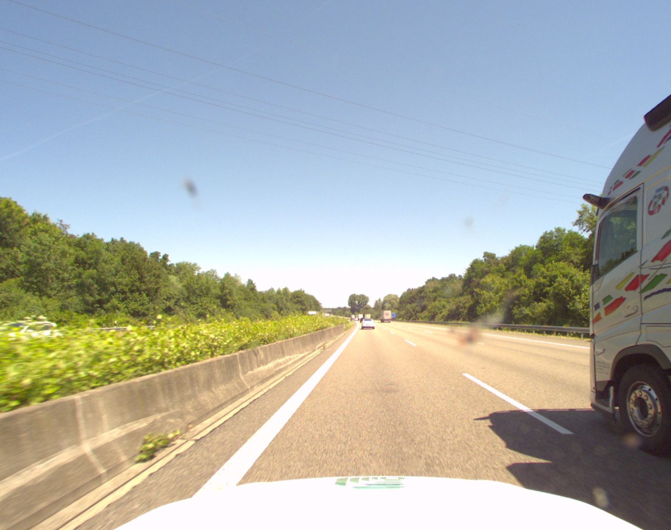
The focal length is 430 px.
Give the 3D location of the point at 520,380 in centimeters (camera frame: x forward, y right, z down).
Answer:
(954, 434, 268)

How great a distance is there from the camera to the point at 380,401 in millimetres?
7747

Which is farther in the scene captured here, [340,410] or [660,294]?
[340,410]

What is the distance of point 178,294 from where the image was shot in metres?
63.6

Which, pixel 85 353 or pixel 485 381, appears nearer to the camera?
pixel 85 353

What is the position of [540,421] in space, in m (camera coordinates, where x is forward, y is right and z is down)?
(5.77, 2.95, 2.22)

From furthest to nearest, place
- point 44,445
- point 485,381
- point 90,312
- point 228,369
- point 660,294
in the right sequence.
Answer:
1. point 90,312
2. point 485,381
3. point 228,369
4. point 660,294
5. point 44,445

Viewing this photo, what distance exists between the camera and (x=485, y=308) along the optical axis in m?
62.0

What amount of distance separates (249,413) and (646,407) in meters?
5.54

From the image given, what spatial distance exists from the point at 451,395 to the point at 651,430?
4.08 metres

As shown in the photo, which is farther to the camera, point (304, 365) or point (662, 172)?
point (304, 365)

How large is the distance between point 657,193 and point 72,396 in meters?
6.28

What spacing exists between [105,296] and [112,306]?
3133 millimetres

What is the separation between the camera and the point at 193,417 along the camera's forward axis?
246 inches

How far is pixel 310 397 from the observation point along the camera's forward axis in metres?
8.15

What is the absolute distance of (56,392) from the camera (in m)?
4.11

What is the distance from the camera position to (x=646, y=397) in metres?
4.41

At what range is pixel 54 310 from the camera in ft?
130

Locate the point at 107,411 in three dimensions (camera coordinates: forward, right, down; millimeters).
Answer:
(4511, -2371, 1527)

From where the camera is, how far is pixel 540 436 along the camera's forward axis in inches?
200

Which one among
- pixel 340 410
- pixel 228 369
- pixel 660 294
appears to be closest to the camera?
pixel 660 294

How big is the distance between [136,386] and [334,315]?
35853 mm

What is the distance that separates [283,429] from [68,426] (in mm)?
2645
